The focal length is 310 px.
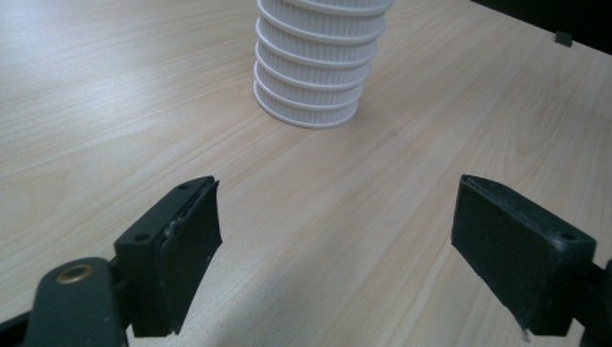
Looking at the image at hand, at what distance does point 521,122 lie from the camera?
10.45 inches

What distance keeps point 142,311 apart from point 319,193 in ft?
0.398

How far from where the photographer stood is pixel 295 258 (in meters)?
0.150

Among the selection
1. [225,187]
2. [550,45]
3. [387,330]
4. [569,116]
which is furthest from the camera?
[550,45]

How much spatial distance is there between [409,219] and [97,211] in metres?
0.160

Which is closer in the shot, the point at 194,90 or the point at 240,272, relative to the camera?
the point at 240,272

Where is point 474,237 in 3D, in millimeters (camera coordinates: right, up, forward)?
(47, -18, 87)

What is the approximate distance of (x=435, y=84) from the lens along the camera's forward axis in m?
0.283

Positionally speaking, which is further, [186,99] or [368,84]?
[368,84]

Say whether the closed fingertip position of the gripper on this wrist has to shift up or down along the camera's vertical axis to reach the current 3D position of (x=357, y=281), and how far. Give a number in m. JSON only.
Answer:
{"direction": "down", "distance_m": 0.043}

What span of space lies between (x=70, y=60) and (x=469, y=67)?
1.150 feet

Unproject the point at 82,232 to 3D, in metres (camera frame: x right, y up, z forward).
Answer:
(-0.101, -0.026, 0.141)

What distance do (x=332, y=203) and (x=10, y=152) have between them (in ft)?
0.560

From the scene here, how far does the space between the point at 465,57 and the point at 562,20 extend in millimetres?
249

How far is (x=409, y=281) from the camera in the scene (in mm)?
151

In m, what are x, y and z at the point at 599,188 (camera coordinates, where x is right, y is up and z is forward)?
(0.210, -0.011, 0.223)

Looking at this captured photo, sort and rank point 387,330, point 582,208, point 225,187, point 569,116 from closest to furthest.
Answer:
point 387,330
point 225,187
point 582,208
point 569,116

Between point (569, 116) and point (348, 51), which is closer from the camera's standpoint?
point (348, 51)

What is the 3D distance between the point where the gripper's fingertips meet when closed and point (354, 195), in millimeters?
70

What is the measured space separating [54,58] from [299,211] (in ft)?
0.675

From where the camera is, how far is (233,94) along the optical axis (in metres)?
0.224

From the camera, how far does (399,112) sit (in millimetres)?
245

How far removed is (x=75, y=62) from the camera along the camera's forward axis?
0.218 metres

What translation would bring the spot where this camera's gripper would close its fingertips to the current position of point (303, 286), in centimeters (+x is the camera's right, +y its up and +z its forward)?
(-1.1, -4.3, 2.7)

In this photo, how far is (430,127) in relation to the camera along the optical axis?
23.7 centimetres

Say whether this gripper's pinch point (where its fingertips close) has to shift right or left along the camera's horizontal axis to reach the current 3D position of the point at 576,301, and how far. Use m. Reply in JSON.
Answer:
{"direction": "right", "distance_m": 0.045}

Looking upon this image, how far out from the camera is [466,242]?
90 mm
